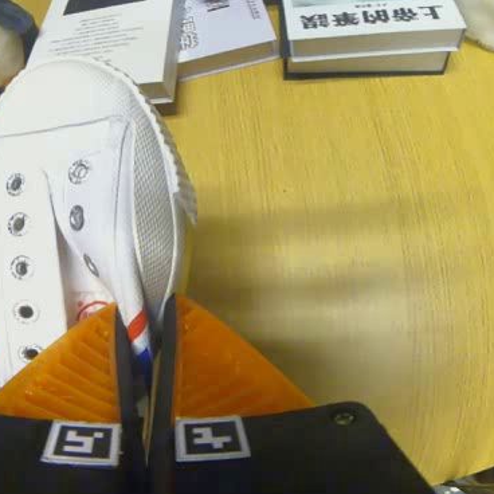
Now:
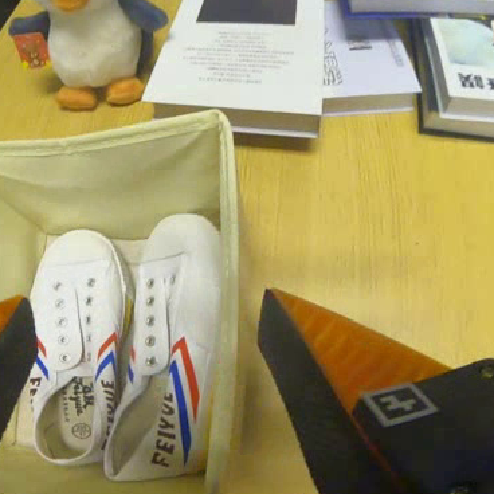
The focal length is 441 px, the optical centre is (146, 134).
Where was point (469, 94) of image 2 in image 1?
[312, 35]
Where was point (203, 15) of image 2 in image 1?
[70, 7]
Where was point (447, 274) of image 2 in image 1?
[322, 217]
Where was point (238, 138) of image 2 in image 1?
hidden
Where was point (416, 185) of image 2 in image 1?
[282, 133]
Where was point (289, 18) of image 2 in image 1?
out of view
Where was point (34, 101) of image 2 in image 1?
out of view
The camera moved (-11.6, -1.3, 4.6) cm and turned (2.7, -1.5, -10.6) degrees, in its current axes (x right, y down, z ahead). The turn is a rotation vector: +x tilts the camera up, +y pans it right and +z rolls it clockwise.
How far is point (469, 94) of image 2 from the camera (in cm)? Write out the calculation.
In image 1: (312, 35)
Lens distortion: too large to triangulate
Depth by eye ≈ 31.8 cm
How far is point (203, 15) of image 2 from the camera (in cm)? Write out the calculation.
In image 1: (70, 7)
Lens distortion: too large to triangulate
Depth by eye ≈ 48.5 cm
